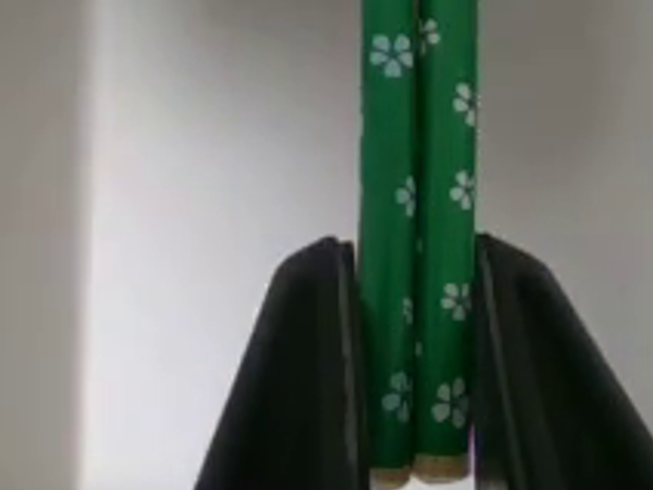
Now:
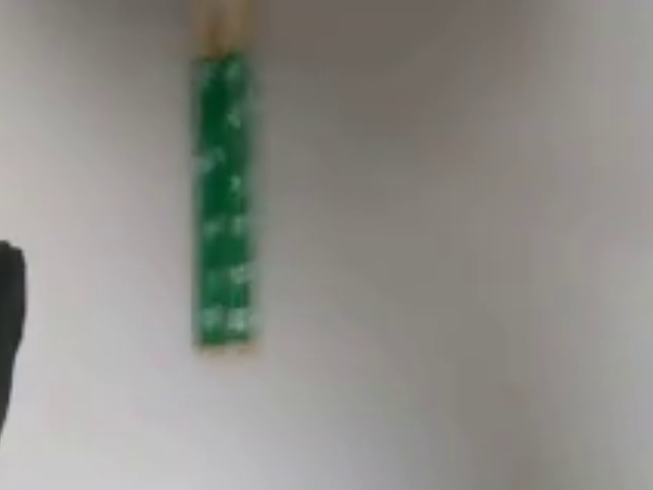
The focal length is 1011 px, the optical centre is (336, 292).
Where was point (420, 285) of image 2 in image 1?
[612, 275]
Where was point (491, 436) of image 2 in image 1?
out of view
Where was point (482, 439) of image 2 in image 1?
out of view
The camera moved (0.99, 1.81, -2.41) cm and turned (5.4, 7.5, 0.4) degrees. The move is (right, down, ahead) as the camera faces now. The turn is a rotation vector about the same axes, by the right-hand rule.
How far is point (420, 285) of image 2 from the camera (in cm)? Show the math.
Match in image 1: (612, 275)
Lens distortion: small
Corrected for the turn = (612, 275) rotated by (-5.4, -7.5, -0.4) degrees = (475, 368)
Parallax in y = 368 − 285 = 83 px
Pixels from centre = 368 − 292 = 76 px
Depth = (focal length × move down − pixels from centre × move ahead) / parallax = (1011 × 1.81 − 76 × (-2.41)) / 83 = (1829.91 − (-183.16)) / 83 = 2013.07 / 83 = 24.3 cm
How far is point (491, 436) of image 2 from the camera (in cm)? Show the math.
Match in image 1: out of view, so can't triangulate
Estimated depth ≈ 24.1 cm
